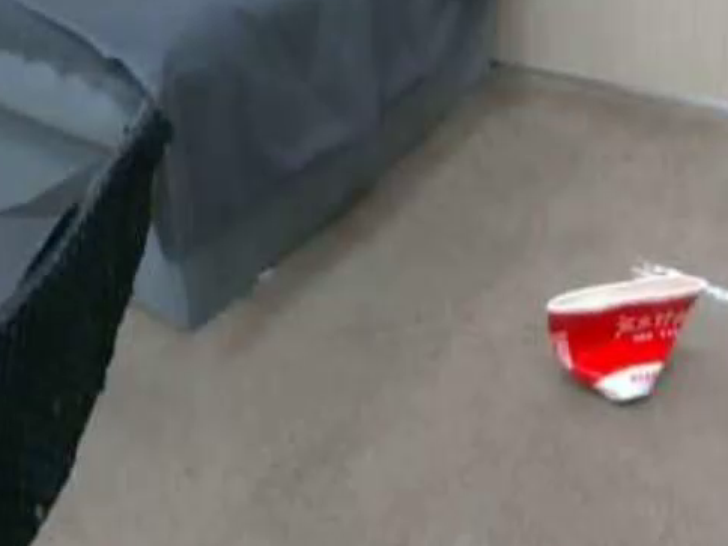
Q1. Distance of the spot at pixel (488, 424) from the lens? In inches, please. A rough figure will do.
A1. approximately 28 in

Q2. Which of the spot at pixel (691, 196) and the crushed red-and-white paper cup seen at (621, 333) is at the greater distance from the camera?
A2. the spot at pixel (691, 196)

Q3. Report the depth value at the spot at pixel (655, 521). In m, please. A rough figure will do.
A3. approximately 0.62 m

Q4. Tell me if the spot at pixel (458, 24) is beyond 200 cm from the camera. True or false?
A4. false

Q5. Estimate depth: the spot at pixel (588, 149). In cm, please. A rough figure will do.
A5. approximately 110 cm

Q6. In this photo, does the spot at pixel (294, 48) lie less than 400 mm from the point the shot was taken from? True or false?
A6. false

